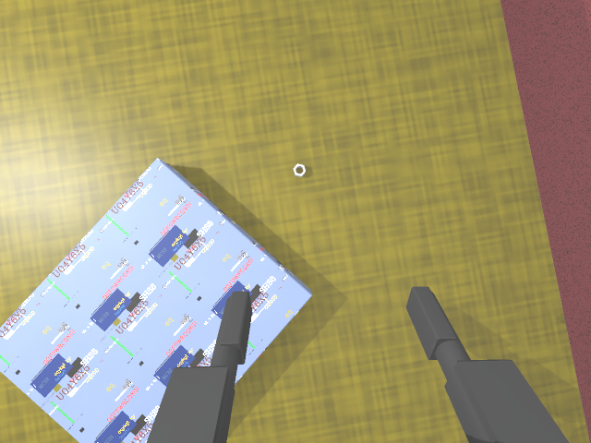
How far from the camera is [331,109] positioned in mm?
245

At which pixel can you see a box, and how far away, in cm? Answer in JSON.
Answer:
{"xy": [141, 308], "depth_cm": 21.1}

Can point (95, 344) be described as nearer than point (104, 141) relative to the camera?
Yes

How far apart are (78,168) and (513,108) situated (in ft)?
1.274

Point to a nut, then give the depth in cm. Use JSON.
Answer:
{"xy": [300, 166], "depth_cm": 23.8}

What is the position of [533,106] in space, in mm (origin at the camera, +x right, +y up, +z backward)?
(480, 232, -557)

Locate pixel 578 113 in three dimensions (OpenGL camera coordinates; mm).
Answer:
(490, 188, -477)

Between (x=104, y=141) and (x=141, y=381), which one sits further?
(x=104, y=141)

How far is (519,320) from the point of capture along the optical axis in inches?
9.51

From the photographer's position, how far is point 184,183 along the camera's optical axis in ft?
0.705

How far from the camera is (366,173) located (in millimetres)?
243

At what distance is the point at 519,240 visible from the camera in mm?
244

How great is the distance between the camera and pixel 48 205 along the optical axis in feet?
0.776

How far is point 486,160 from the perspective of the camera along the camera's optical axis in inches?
9.69

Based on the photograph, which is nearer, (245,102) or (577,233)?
(245,102)

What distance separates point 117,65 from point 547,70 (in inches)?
27.61

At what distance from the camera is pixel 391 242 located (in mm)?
242

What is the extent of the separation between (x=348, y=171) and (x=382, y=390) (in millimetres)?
192

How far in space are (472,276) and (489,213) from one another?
0.190 feet
